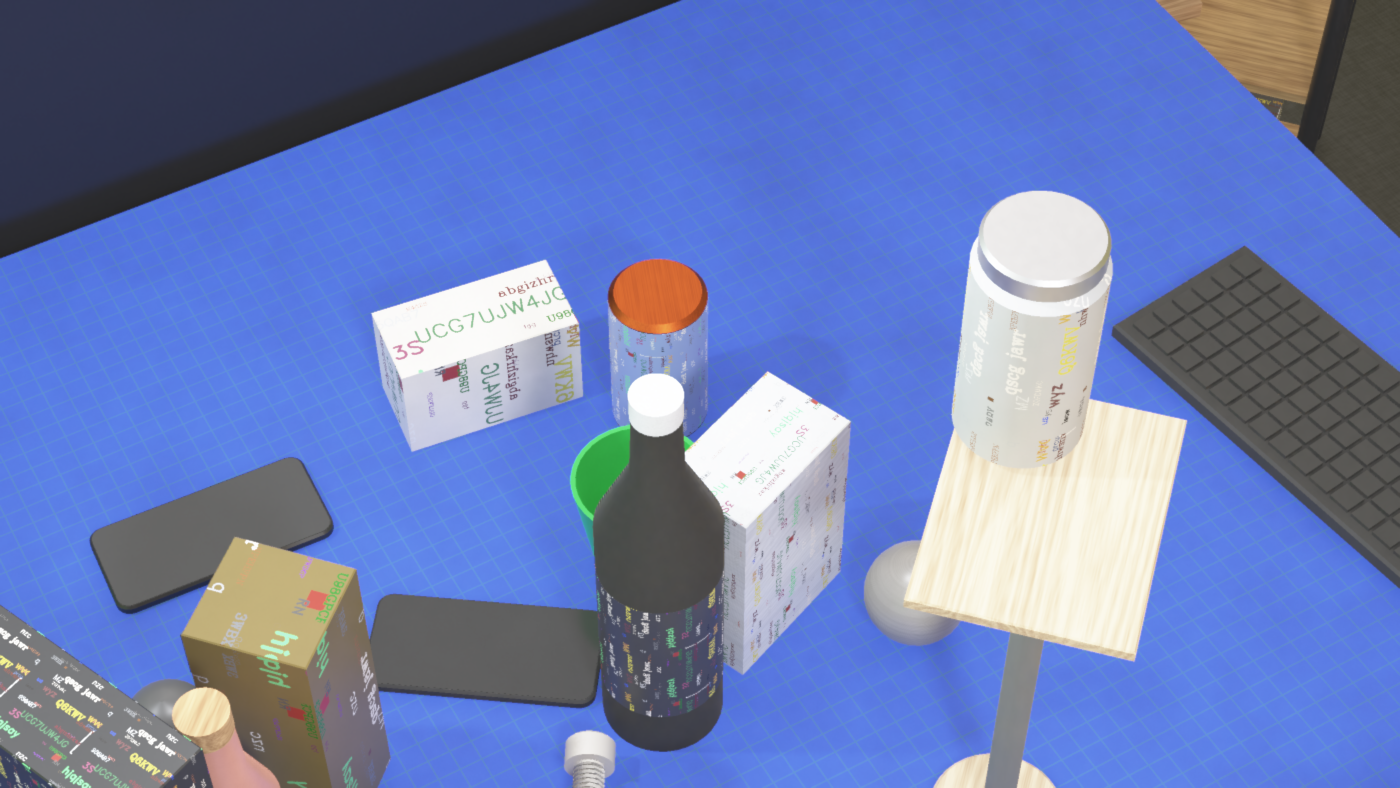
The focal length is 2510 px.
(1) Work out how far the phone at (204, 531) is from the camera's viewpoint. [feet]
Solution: 5.5 feet.
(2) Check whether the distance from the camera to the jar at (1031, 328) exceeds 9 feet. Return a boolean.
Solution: False
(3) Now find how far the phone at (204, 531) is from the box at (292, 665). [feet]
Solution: 1.1 feet.
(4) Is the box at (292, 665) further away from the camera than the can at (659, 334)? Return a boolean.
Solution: False
